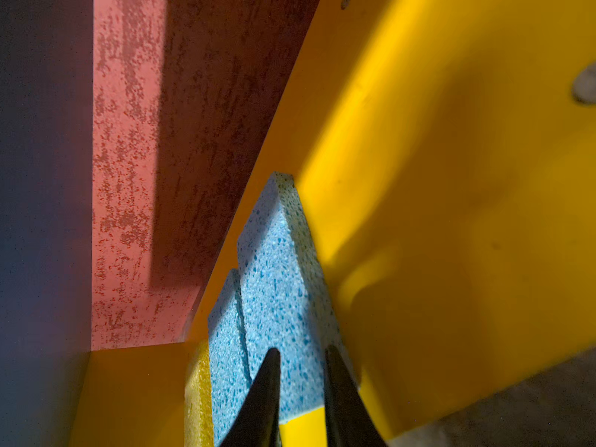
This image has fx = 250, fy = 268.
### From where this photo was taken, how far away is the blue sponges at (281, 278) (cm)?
13 cm

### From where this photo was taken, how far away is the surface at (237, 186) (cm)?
33 cm

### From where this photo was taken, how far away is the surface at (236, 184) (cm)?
33 cm

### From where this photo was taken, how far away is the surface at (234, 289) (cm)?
19 cm

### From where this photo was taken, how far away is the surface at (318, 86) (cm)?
15 cm

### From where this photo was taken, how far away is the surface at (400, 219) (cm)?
9 cm

